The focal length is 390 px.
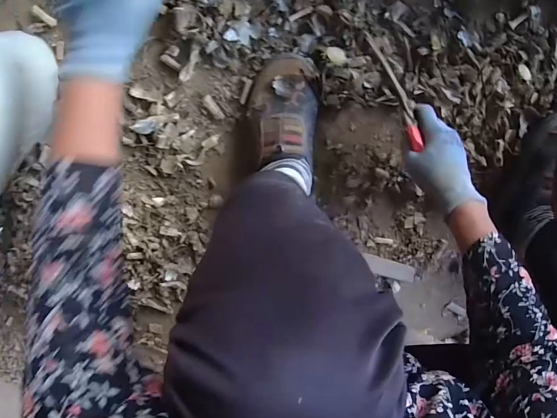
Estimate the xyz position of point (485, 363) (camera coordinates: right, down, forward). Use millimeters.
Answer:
(214, 147, 325)

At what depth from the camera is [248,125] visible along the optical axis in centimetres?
52.6

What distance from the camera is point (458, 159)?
421mm

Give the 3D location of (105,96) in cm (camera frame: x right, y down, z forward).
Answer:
(-14.5, -9.9, 29.8)

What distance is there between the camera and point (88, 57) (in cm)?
28.6

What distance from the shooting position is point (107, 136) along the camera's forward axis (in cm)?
30.3

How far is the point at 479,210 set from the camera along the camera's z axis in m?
0.396

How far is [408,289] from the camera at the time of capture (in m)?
0.714

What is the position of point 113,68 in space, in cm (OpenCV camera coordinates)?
(-13.7, -12.3, 29.6)

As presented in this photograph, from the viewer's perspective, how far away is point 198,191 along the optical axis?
0.610 meters

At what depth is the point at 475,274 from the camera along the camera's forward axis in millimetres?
365

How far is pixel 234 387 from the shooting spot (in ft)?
0.465
